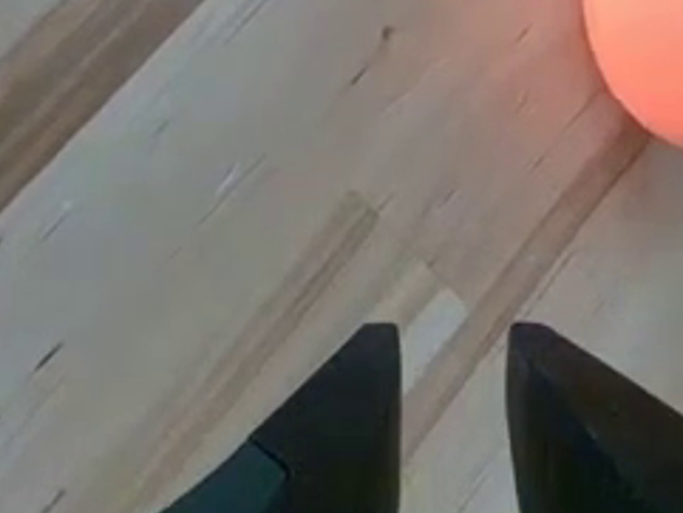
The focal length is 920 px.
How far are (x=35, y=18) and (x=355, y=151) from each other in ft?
0.217

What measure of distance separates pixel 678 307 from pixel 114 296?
0.461ft

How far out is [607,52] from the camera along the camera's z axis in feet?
0.645

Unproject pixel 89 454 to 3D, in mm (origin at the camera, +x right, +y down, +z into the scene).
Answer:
(-47, 37, 175)

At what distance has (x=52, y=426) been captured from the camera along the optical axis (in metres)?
0.172

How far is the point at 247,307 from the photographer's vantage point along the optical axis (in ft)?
0.603

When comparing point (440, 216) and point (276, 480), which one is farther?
point (440, 216)

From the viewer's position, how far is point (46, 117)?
0.538 ft

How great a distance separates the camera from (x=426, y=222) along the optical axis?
0.198 meters

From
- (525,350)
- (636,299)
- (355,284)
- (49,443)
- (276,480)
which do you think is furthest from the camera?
(636,299)

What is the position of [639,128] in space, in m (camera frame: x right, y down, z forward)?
(0.072, -0.031, 0.218)

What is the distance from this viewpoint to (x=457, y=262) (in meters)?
0.202

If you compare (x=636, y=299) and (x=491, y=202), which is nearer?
(x=491, y=202)

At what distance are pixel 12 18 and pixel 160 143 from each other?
33 millimetres

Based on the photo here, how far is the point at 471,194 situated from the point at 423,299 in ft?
0.083

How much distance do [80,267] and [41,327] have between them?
13mm

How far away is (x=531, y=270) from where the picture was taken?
0.692ft

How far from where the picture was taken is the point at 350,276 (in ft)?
0.630

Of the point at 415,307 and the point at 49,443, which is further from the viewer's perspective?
the point at 415,307

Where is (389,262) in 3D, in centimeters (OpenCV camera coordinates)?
(1.0, 0.1, 19.5)

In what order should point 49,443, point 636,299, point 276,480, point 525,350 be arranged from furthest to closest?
1. point 636,299
2. point 49,443
3. point 525,350
4. point 276,480

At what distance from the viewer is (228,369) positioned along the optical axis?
18.4 centimetres

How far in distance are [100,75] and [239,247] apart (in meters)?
0.042
